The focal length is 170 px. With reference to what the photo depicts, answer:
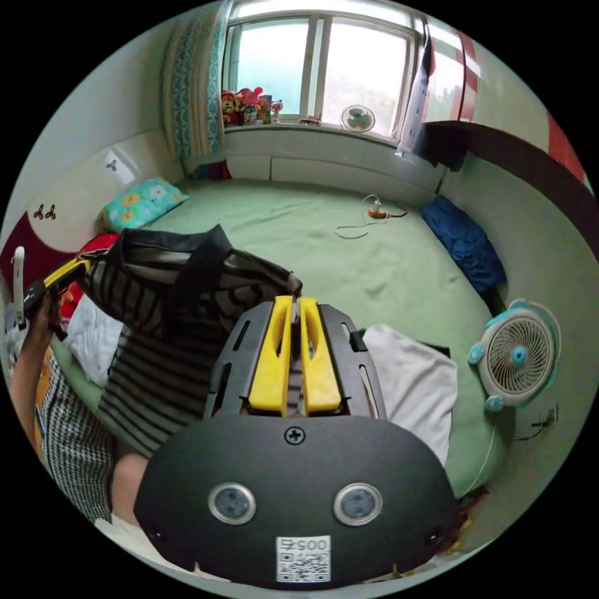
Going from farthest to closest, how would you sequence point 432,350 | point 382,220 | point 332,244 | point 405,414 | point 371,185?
point 371,185
point 382,220
point 332,244
point 432,350
point 405,414

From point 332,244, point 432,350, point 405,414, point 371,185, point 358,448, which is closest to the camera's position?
point 358,448

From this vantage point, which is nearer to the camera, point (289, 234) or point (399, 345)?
point (399, 345)

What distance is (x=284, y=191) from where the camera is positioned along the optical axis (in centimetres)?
114.9

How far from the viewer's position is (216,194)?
1.082m

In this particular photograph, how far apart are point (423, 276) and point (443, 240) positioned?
507mm

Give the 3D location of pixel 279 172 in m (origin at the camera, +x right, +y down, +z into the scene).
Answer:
(-0.193, -1.146, 1.265)

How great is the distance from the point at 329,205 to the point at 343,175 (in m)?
0.512

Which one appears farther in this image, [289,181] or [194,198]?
[289,181]

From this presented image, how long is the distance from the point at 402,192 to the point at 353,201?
584mm

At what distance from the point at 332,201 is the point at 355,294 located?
85.6 cm

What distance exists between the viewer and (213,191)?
113.2 centimetres

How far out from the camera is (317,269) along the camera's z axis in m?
0.625

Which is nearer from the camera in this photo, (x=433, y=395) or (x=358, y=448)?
(x=358, y=448)

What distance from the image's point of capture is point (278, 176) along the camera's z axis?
1295 mm

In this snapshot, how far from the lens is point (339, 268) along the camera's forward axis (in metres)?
0.635

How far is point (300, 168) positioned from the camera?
4.008 feet

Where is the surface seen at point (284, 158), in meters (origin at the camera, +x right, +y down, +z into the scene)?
(-0.149, -1.225, 1.163)

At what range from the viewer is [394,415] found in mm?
258

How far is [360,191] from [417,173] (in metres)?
0.553

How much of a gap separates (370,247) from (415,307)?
356mm

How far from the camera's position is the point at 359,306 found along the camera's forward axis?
52.7 cm

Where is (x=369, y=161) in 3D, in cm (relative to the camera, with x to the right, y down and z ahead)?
(55.0, -116.2, 107.8)
